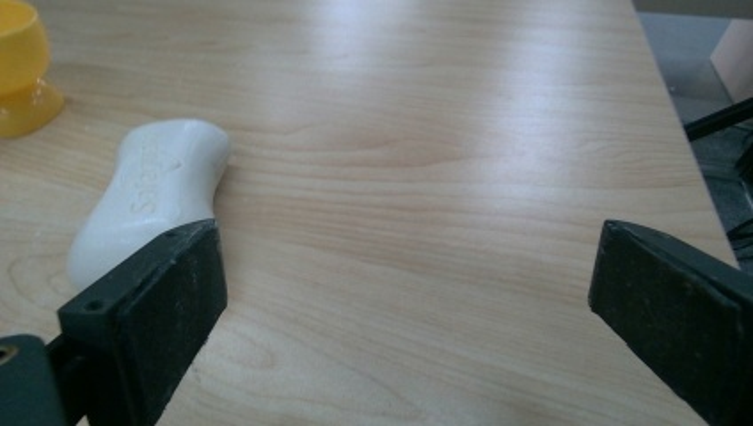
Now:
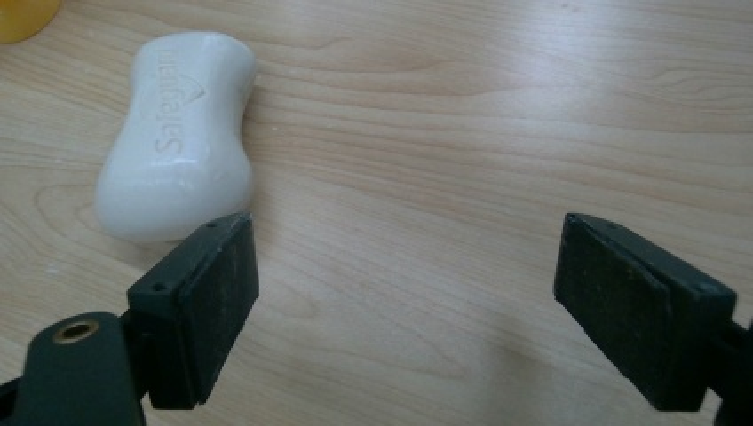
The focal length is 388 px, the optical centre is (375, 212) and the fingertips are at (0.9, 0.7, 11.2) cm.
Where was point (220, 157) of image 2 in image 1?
[189, 216]
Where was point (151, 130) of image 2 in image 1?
[129, 196]
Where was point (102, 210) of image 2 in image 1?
[72, 269]
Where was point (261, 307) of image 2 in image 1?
[219, 359]
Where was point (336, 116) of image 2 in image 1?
[301, 187]
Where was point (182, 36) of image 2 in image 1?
[165, 123]
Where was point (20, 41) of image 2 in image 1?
[21, 137]
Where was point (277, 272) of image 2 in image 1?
[239, 325]
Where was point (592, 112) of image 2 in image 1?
[528, 175]
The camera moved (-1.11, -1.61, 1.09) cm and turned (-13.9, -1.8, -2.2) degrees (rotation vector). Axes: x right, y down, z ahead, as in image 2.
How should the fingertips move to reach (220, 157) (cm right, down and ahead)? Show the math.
Match in image 1: (189, 216)
Lens distortion: small
Corrected for the turn = (189, 216) rotated by (13.9, 1.8, 2.2) degrees = (200, 114)
Disparity in y = 114 - 157 = -43 px
Pixels from centre = 114 - 212 = -98 px
Depth = (focal length * move down - pixels from centre * move ahead) / disparity = (388 * (-1.61) - (-98) * 1.09) / (-43) = (-624.68 - (-106.82)) / (-43) = -517.86 / (-43) = 12.0 cm
Right of the camera = (x - centre x) * depth / focal length = (220 - 375) * 12.0 / 388 = -4.8 cm
Down from the camera = (y - centre y) * depth / focal length = (157 - 212) * 12.0 / 388 = -1.7 cm
Offset = (right, down, depth) - fingertips = (-4.8, -1.7, 12.0) - (0.9, 0.7, 11.2) = (-5.7, -2.4, 0.8) cm
Between the fingers? no
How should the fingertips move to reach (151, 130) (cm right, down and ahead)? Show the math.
Match in image 1: (129, 196)
Lens distortion: small
Corrected for the turn = (129, 196) rotated by (13.9, 1.8, 2.2) degrees = (138, 90)
Disparity in y = 90 - 130 = -40 px
Pixels from centre = 90 - 212 = -122 px
Depth = (focal length * move down - pixels from centre * move ahead) / disparity = (388 * (-1.61) - (-122) * 1.09) / (-40) = (-624.68 - (-132.98)) / (-40) = -491.7 / (-40) = 12.3 cm
Right of the camera = (x - centre x) * depth / focal length = (151 - 375) * 12.3 / 388 = -7.1 cm
Down from the camera = (y - centre y) * depth / focal length = (130 - 212) * 12.3 / 388 = -2.6 cm
Offset = (right, down, depth) - fingertips = (-7.1, -2.6, 12.3) - (0.9, 0.7, 11.2) = (-8.0, -3.3, 1.1) cm
Between the fingers? no
